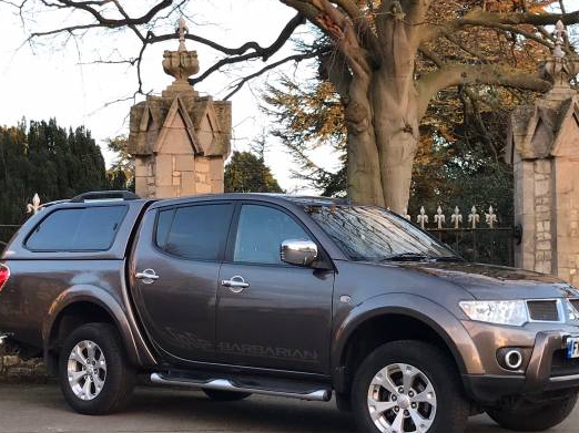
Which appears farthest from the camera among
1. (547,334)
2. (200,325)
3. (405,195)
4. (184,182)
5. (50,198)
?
(50,198)

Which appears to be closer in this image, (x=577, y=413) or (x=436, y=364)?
(x=436, y=364)

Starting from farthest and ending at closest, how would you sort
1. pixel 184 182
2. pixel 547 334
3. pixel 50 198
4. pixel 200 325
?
pixel 50 198, pixel 184 182, pixel 200 325, pixel 547 334

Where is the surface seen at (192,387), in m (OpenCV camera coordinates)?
(-0.79, 1.40, 7.75)

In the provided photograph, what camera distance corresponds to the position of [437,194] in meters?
27.7

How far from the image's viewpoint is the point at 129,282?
8.15 m

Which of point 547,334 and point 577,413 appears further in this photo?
point 577,413

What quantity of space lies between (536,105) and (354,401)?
631 cm

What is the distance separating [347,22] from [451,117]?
1419cm

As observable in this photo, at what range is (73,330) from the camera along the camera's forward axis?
8.60m

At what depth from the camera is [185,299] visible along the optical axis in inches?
303

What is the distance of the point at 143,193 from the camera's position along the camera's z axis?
41.8 ft

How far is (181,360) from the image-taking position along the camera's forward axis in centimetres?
779

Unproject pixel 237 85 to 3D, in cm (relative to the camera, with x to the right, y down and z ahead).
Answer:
(-103, -260, 1893)

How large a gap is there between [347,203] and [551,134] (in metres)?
4.63

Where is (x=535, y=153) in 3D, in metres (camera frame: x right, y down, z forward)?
(3.05, -0.78, 11.83)

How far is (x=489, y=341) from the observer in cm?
622

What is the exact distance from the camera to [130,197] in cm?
884

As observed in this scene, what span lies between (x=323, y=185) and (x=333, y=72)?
575 inches

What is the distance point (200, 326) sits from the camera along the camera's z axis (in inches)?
299

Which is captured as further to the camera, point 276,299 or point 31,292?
point 31,292

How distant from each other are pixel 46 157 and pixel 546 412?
19698 mm

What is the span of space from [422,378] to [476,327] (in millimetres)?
525
